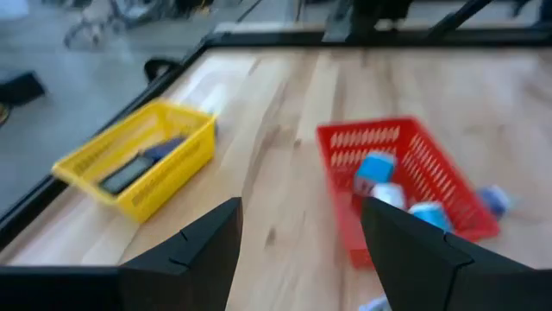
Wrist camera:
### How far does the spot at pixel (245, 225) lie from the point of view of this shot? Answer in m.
0.285 metres.

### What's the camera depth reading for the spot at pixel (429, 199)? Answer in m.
0.262 metres.

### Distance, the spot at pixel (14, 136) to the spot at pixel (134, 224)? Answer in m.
2.584 metres.

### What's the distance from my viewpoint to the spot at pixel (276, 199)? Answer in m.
0.307 metres.

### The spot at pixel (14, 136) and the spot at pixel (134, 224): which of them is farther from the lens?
The spot at pixel (14, 136).

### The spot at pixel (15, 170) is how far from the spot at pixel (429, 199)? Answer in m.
2.393 metres.

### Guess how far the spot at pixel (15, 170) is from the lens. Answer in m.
1.786 metres.

